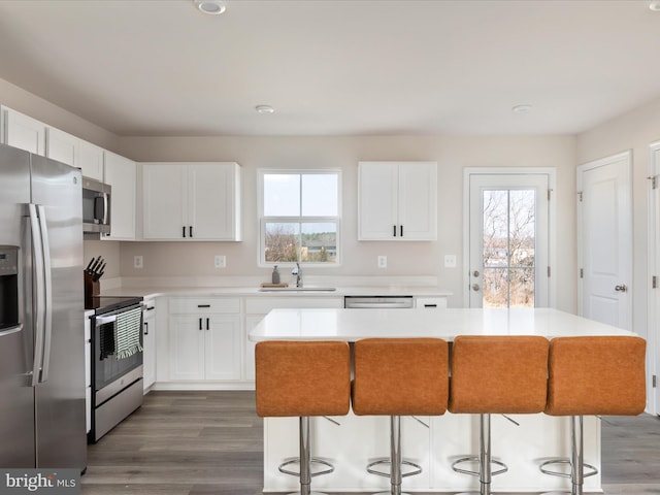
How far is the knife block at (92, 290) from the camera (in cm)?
319.3
